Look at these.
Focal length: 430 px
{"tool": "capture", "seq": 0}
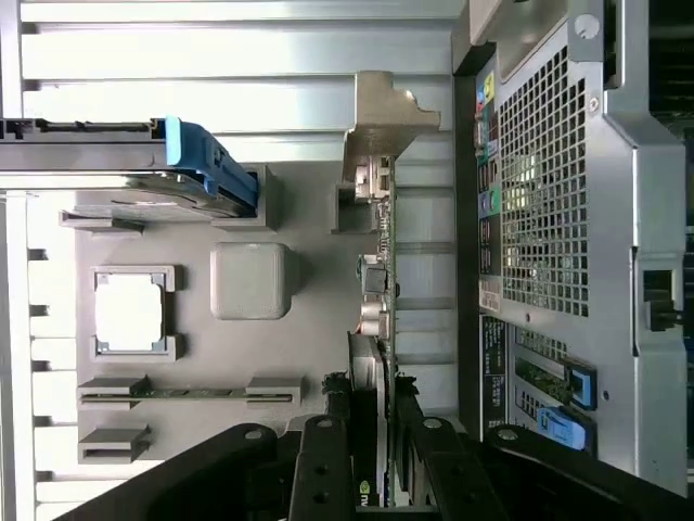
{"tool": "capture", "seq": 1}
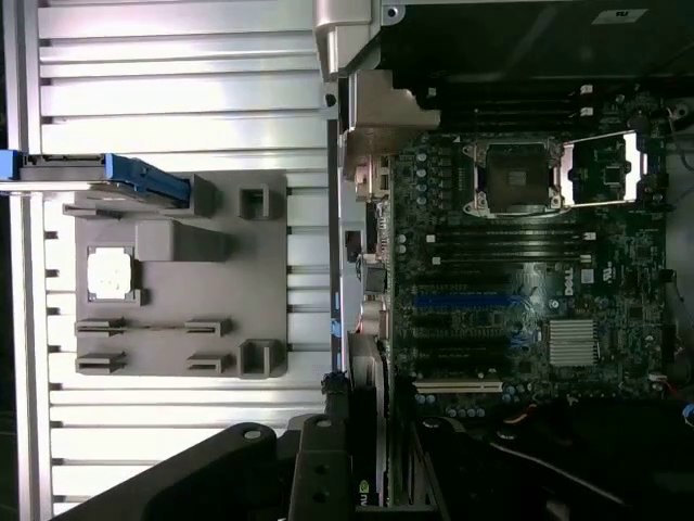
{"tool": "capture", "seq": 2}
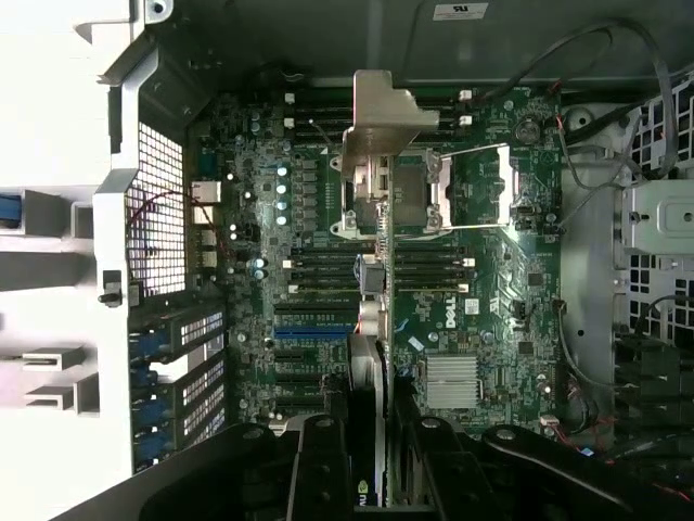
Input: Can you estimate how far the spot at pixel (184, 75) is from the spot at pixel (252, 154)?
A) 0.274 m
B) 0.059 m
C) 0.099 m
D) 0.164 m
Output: C
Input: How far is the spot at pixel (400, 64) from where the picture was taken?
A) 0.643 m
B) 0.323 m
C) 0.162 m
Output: B
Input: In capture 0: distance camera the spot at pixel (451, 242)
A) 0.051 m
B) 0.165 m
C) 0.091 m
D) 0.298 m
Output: D
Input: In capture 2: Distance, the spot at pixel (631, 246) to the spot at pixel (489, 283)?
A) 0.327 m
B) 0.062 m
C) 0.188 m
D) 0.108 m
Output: D
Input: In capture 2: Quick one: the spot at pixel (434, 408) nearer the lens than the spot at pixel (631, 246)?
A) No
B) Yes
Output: A
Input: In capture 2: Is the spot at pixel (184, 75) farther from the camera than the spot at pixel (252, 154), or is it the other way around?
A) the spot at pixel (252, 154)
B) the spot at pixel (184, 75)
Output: A
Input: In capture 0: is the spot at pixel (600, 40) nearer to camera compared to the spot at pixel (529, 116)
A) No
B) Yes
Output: B
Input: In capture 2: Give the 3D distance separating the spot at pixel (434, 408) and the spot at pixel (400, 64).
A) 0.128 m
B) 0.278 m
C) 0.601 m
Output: B
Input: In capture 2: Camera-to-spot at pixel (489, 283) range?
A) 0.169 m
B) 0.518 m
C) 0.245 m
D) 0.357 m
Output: D
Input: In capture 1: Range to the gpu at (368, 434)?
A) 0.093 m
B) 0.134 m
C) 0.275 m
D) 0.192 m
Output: B
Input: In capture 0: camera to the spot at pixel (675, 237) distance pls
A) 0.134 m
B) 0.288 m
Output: A
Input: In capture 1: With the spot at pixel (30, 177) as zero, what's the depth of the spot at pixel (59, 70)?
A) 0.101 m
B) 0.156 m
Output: B
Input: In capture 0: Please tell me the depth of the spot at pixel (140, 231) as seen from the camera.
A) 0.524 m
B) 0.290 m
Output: B
